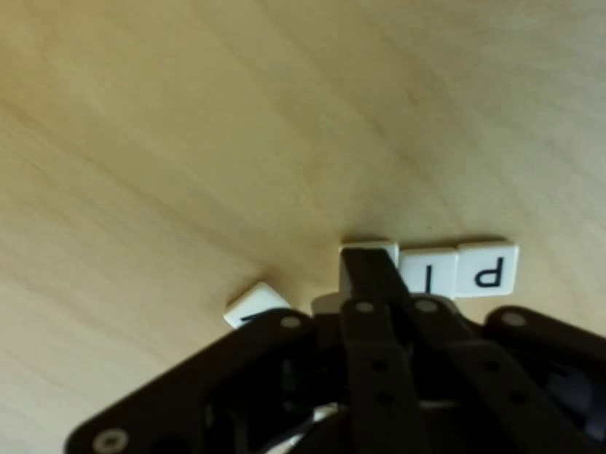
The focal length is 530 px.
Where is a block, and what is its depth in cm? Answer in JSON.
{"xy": [486, 272], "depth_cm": 17.2}
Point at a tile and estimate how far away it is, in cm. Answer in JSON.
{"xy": [259, 296], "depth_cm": 17.8}
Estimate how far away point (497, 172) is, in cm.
16.1
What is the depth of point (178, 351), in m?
0.191
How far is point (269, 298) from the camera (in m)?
0.178
